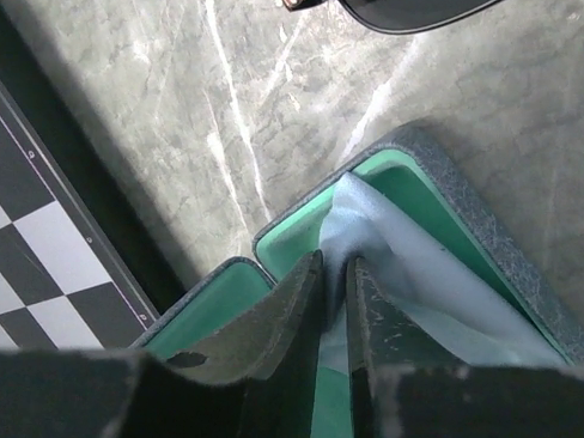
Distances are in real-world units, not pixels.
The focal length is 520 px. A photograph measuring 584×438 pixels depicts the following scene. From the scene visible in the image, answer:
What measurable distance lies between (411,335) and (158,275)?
142 millimetres

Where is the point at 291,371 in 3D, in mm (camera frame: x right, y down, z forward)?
(0, 22, 77)

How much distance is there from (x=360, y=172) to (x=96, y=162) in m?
0.12

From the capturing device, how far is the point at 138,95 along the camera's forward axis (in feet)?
0.59

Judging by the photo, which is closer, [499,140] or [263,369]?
[263,369]

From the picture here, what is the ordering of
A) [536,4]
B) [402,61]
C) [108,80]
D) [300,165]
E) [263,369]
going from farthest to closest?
[108,80] > [300,165] > [402,61] > [536,4] > [263,369]

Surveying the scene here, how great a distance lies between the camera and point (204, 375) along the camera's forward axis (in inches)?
2.72

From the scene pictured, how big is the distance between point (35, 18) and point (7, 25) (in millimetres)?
11

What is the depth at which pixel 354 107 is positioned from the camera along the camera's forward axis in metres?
0.14

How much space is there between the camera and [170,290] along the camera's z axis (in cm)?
21.2

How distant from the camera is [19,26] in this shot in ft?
0.63

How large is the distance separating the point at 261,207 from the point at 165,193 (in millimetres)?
42

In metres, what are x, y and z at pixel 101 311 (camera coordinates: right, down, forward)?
(-0.076, 0.037, 0.221)

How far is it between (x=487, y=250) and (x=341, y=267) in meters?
0.04

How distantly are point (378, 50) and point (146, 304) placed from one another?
12.8 cm

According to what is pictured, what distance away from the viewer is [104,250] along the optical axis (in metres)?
0.20

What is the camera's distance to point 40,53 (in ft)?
0.64

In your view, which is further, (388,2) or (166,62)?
(166,62)

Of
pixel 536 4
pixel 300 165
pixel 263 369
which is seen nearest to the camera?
pixel 263 369

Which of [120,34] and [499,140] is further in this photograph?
[120,34]

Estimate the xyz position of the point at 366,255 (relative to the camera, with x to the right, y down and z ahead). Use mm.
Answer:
(21, 10, 142)

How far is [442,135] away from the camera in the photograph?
0.13 m

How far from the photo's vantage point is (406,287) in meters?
0.15
